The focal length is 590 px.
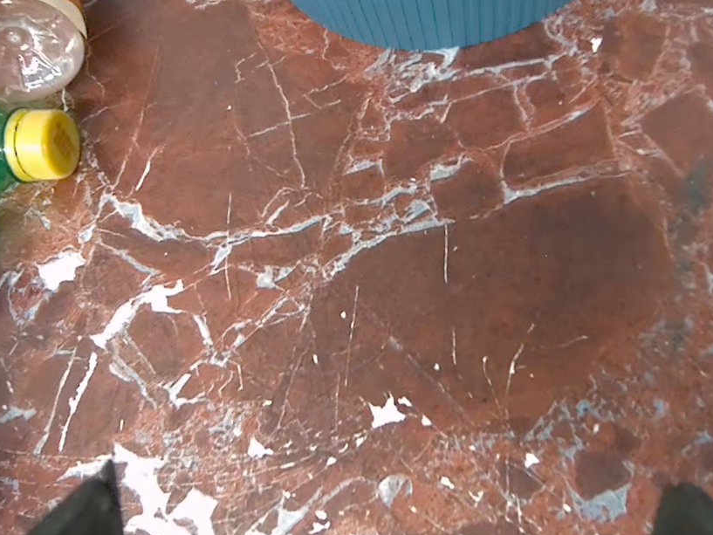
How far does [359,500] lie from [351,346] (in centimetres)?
4.9

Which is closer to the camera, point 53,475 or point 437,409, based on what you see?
point 437,409

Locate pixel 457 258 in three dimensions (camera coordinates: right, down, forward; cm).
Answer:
(4.0, -0.4, 23.2)

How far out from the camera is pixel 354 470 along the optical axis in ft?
0.732

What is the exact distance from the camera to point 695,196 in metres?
0.217

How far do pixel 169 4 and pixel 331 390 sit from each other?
0.202 m

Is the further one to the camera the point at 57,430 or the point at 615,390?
the point at 57,430

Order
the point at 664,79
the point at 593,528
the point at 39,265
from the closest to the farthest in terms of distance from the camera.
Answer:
the point at 593,528 → the point at 664,79 → the point at 39,265

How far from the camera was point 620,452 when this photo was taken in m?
0.205

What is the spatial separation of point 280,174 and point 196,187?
39 mm

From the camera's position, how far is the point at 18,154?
0.257 m

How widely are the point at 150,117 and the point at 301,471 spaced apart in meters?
0.166

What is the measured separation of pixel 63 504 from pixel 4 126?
8.62 inches

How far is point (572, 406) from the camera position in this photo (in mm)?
211

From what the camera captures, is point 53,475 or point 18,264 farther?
point 18,264

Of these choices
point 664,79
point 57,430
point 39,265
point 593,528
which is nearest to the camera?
point 593,528

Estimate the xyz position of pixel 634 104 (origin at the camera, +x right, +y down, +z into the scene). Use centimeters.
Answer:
(11.4, -6.2, 22.9)

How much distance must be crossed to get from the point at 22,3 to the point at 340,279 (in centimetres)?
17.3

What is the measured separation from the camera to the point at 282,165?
10.18 inches

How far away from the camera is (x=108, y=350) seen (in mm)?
256

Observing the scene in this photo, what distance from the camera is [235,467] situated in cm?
23.3

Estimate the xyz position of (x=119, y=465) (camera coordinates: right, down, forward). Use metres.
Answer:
(-0.090, 0.069, 0.243)

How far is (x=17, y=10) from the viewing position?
0.798 ft
